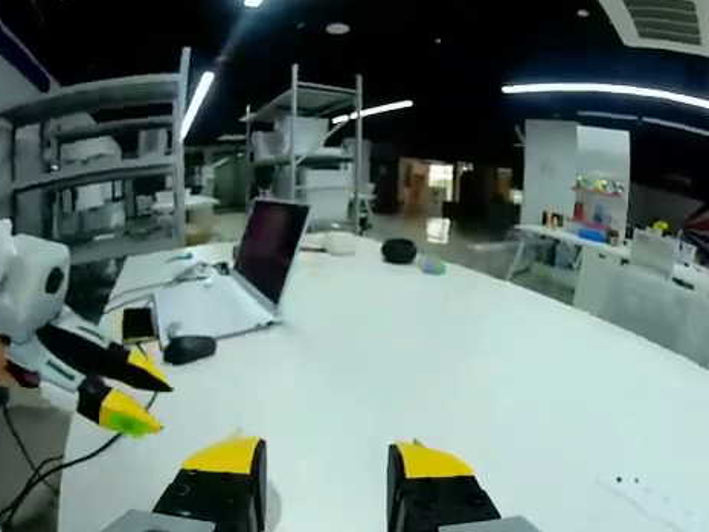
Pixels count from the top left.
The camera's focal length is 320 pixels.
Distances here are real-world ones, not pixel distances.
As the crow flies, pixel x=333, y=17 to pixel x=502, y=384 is 10.2 ft.
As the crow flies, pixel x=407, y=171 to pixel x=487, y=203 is 4.9 ft.
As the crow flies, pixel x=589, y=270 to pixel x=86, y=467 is 10.7 ft.
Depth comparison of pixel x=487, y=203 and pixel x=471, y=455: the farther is pixel x=487, y=203.
